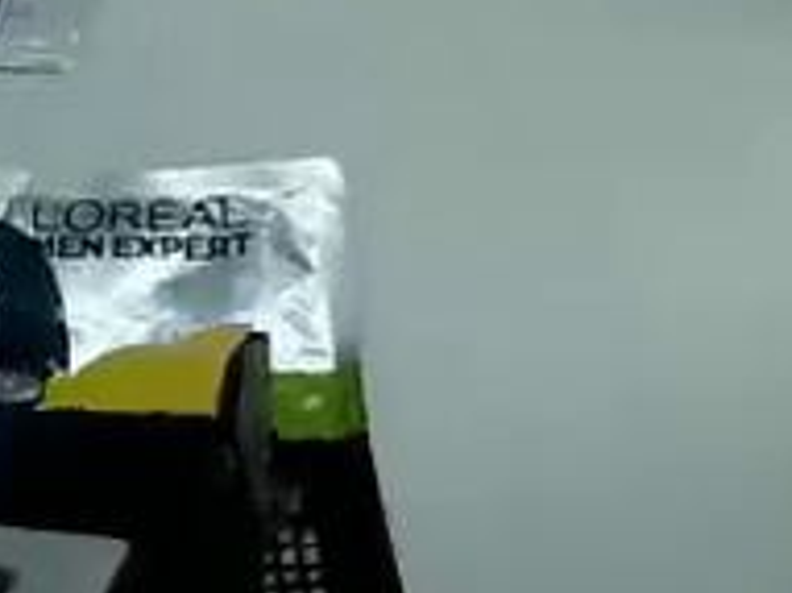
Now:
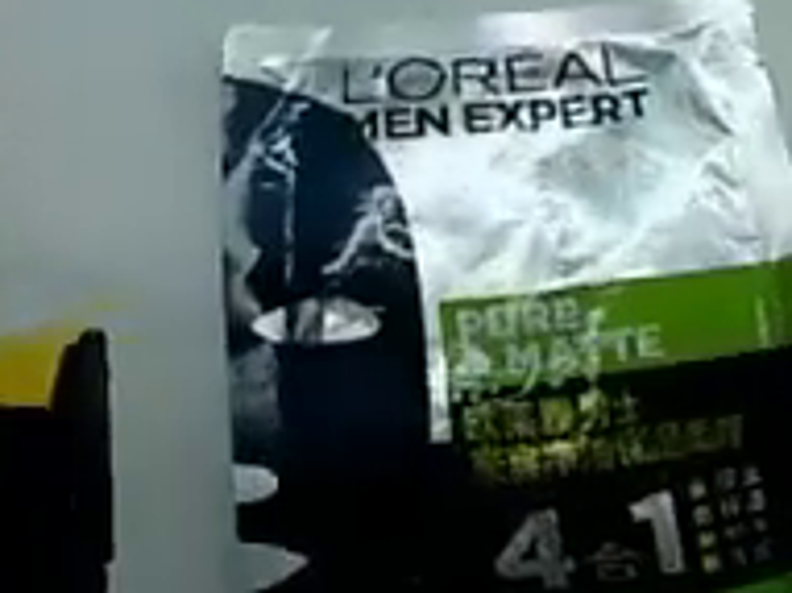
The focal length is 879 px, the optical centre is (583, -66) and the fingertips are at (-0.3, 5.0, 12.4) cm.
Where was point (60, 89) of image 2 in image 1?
out of view
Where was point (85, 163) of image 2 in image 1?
out of view
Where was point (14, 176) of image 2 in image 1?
out of view
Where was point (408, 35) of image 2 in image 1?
[85, 181]
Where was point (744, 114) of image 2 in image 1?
[323, 255]
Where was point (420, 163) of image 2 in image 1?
[80, 278]
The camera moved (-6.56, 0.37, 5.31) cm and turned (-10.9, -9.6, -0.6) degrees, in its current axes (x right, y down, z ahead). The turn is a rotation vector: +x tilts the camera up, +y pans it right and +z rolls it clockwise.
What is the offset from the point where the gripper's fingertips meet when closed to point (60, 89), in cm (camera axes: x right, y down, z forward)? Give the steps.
In image 1: out of view, so can't triangulate
Estimated depth ≈ 17.2 cm
Right of the camera ≈ -11.9 cm
Down from the camera ≈ 3.5 cm
From the fingertips = (right, down, depth) - fingertips = (-11.9, 3.5, 17.2) - (-0.3, 5.0, 12.4) = (-11.6, -1.5, 4.8) cm
Would closing now pinch that exact spot? no
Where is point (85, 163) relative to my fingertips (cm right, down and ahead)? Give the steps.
In image 1: out of view, so can't triangulate
Estimated depth ≈ 16.2 cm
Right of the camera ≈ -10.7 cm
Down from the camera ≈ 4.9 cm
From the fingertips = (right, down, depth) - fingertips = (-10.7, 4.9, 16.2) - (-0.3, 5.0, 12.4) = (-10.4, -0.1, 3.8) cm
Would closing now pinch that exact spot? no
